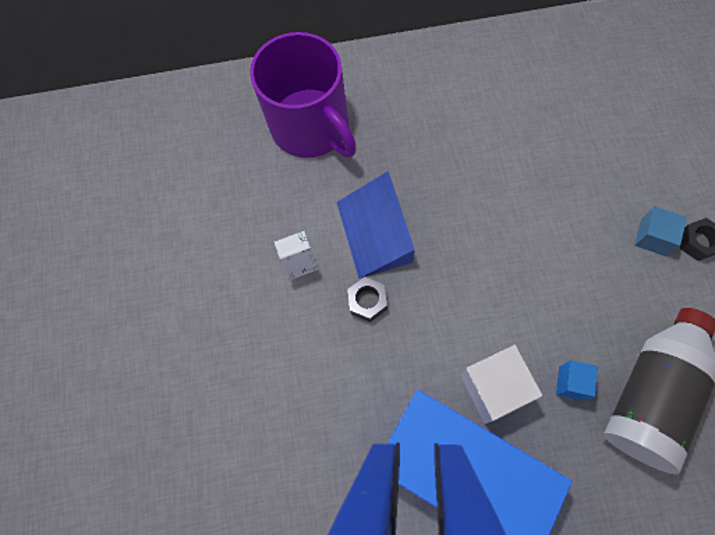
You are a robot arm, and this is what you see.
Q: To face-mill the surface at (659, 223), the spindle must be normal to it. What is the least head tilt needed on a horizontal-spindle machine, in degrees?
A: 90 degrees
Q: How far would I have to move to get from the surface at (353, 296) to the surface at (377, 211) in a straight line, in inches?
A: 3.2 in
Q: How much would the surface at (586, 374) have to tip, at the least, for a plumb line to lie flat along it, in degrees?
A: 90 degrees
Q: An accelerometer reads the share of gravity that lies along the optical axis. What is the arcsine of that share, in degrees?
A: 72 degrees
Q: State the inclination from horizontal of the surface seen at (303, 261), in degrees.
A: 90 degrees
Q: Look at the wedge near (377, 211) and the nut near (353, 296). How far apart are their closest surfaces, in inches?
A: 0.2 in
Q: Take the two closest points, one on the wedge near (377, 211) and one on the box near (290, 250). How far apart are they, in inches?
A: 1.3 in
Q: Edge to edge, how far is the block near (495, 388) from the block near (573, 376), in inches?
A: 0.9 in
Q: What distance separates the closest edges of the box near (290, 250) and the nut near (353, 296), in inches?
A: 1.4 in
